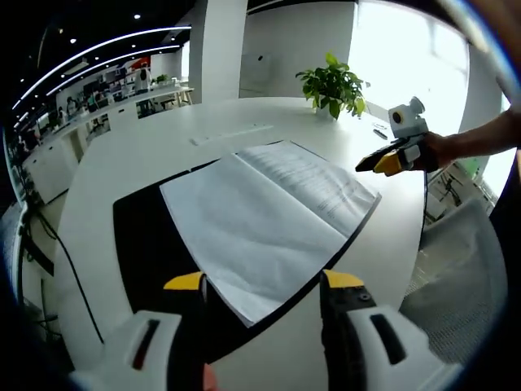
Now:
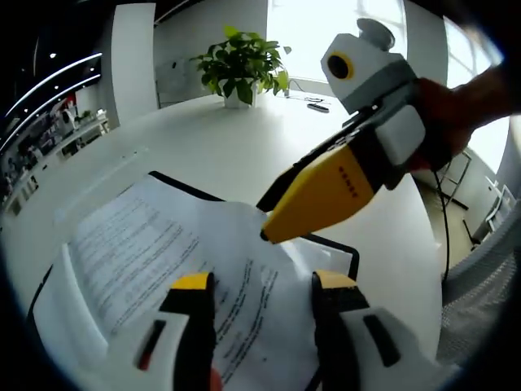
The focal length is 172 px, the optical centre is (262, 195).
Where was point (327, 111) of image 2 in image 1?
[386, 138]
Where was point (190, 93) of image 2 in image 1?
[272, 88]
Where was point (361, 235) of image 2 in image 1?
[384, 192]
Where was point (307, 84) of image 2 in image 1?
[375, 108]
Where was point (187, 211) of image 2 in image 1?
[318, 160]
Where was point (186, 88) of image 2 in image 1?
[269, 82]
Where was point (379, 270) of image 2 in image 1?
[390, 205]
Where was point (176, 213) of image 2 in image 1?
[312, 159]
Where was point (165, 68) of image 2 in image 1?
[251, 58]
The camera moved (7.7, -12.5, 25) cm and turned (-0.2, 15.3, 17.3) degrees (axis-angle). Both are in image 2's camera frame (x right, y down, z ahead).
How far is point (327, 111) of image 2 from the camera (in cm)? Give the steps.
Match in image 1: (386, 138)
Lens distortion: too large to triangulate
Depth by eye ≈ 64.3 cm
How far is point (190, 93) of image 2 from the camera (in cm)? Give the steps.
Match in image 1: (272, 88)
Lens distortion: too large to triangulate
Depth by eye ≈ 238.2 cm
